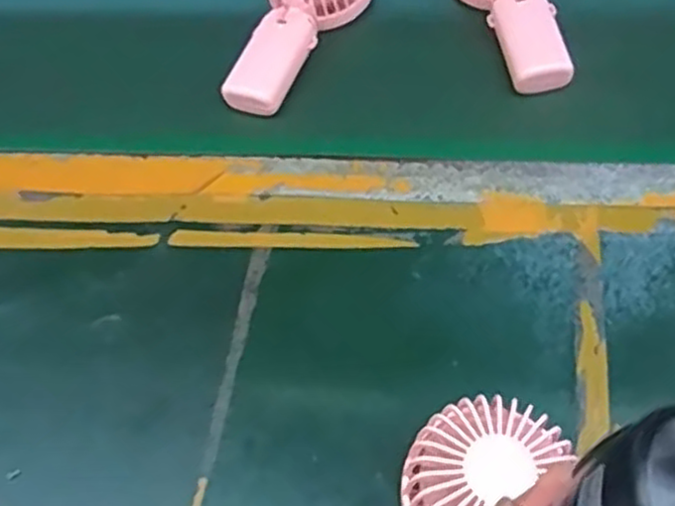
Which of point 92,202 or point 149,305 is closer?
point 149,305

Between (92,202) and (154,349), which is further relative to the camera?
(92,202)

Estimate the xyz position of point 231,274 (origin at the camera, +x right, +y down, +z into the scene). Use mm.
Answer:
(-69, 14, 495)

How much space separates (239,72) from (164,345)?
22.0cm

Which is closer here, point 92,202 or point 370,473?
point 370,473

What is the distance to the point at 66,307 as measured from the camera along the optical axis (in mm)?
496

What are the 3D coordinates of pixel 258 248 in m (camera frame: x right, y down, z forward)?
(-0.052, -0.003, 0.503)

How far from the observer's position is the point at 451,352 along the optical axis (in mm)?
438

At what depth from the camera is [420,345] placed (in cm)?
44.3

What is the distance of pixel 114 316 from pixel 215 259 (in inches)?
2.85

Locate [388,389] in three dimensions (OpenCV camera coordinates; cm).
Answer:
(3.0, 7.9, 43.1)

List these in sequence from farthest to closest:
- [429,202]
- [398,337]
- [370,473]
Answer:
[429,202] > [398,337] > [370,473]

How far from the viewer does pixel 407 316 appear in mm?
456

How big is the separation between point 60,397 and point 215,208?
156 mm

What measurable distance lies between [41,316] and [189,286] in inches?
3.75

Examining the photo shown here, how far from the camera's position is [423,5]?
608 mm

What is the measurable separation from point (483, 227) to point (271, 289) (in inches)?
5.71

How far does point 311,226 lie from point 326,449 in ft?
0.505

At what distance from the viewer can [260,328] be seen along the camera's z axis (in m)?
0.472

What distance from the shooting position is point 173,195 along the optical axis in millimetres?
537

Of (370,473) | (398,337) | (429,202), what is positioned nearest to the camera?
(370,473)

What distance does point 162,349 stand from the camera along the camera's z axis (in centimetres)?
47.2

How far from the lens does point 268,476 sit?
421 mm
